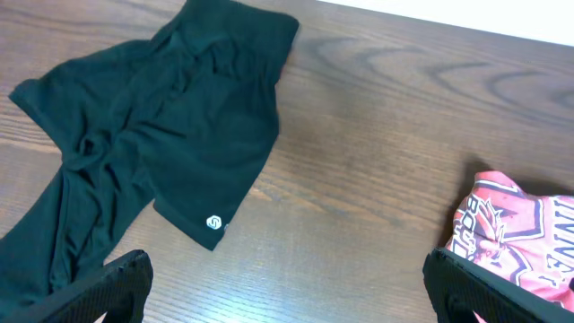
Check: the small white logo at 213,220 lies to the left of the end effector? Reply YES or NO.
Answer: YES
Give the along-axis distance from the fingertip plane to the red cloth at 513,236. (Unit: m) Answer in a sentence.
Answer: Measured along the approach axis, the fingertips are short of the red cloth at 513,236 by 0.196 m.
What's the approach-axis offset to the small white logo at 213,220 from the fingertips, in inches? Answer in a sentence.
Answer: The along-axis distance from the fingertips to the small white logo at 213,220 works out to 9.3 in.
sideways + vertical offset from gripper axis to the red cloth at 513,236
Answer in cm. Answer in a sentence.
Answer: Aligning the claw with the red cloth at 513,236 in the gripper's frame takes 26.4 cm to the right and 15.6 cm down.
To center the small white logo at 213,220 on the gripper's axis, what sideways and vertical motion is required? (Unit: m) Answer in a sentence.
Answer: Aligning the claw with the small white logo at 213,220 in gripper coordinates takes 0.098 m to the left and 0.163 m down.
